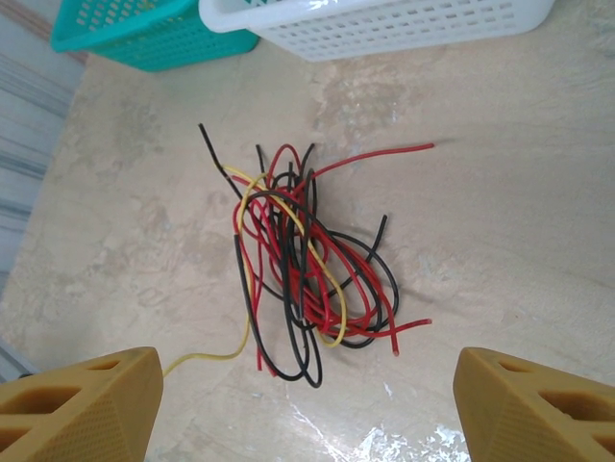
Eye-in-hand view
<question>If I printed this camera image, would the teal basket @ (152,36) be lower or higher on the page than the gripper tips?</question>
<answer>higher</answer>
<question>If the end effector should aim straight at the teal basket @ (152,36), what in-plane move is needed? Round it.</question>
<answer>left 16 centimeters; up 8 centimeters</answer>
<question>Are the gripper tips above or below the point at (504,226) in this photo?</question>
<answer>below</answer>
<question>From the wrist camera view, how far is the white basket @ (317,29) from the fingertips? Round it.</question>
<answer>25 centimeters</answer>
